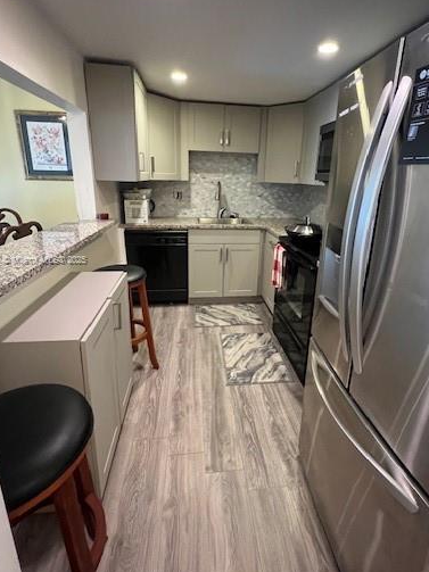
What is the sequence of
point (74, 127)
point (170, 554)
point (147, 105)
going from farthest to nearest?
point (147, 105) > point (74, 127) > point (170, 554)

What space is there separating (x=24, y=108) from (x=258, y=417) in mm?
3586

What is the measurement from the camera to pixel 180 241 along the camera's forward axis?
122 inches

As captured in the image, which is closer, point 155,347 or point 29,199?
point 155,347

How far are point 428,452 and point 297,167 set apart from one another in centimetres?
291

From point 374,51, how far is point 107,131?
2002 millimetres

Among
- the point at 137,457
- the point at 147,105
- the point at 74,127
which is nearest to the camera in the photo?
the point at 137,457

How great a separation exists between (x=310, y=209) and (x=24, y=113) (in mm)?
3235

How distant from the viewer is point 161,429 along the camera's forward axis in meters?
1.83

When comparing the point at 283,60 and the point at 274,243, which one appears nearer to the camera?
the point at 283,60

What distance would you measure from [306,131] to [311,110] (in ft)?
0.63

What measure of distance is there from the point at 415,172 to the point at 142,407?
1939 millimetres

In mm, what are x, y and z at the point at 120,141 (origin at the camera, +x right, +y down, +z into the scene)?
(-764, -1190, 2309)

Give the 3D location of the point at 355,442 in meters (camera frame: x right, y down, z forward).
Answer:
(0.47, 0.51, 0.99)

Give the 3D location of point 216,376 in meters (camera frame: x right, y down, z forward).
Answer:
(0.03, 0.67, 2.27)

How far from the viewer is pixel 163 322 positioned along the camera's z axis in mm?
3042

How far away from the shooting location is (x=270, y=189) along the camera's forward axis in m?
3.59

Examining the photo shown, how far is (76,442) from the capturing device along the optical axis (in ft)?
2.85

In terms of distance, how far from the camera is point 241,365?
239cm

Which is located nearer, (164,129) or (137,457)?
(137,457)

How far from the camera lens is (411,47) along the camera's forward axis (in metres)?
0.69

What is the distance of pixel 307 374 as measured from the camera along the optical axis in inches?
57.3

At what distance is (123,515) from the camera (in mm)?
1403
